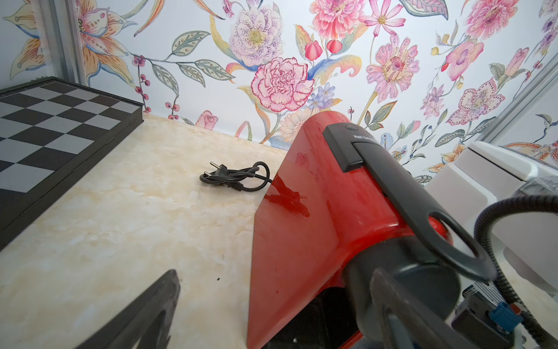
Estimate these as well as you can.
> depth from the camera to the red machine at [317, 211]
6.1 inches.
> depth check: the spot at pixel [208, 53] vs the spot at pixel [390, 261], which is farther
The spot at pixel [208, 53].
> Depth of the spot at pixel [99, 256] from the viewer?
8.3 inches.
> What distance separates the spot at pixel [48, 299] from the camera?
6.8 inches.
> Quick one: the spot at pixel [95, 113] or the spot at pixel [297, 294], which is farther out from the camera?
The spot at pixel [95, 113].
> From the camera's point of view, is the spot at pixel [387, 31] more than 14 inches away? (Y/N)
Y.
